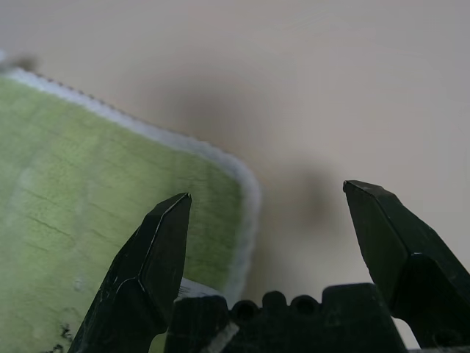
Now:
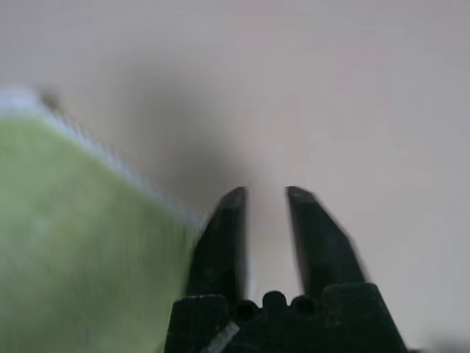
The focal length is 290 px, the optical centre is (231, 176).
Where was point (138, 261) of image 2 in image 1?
[140, 194]
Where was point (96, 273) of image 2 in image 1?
[97, 214]
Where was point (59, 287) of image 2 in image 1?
[60, 234]
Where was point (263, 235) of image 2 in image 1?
[282, 149]
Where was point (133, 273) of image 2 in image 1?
[136, 208]
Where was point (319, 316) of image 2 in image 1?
on the gripper
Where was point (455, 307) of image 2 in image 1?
out of view
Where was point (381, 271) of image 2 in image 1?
[444, 166]
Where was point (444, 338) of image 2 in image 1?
out of view
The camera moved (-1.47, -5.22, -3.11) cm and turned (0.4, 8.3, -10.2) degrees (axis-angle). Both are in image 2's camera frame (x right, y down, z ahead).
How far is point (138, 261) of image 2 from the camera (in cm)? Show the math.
Match in image 1: (140, 194)
Lens distortion: small
With the camera's turn undone = (140, 194) rotated by (-0.4, -8.3, 10.2) degrees = (89, 176)
Parallax in y = 176 − 261 = -85 px
Pixels from centre = 176 − 176 = 0 px
Depth = (focal length × move down − pixels from centre × move ahead) ÷ parallax = (290 × (-5.22) − 0 × (-3.11)) ÷ (-85) = (-1513.8 − 0) ÷ (-85) = -1513.8 ÷ (-85) = 17.8 cm
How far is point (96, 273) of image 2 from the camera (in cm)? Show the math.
Match in image 1: (97, 214)
Lens distortion: small
With the camera's turn undone = (97, 214) rotated by (-0.4, -8.3, 10.2) degrees = (37, 189)
Parallax in y = 189 − 273 = -84 px
Pixels from centre = 189 − 176 = 13 px
Depth = (focal length × move down − pixels from centre × move ahead) ÷ parallax = (290 × (-5.22) − 13 × (-3.11)) ÷ (-84) = (-1513.8 − (-40.43)) ÷ (-84) = -1473.37 ÷ (-84) = 17.5 cm
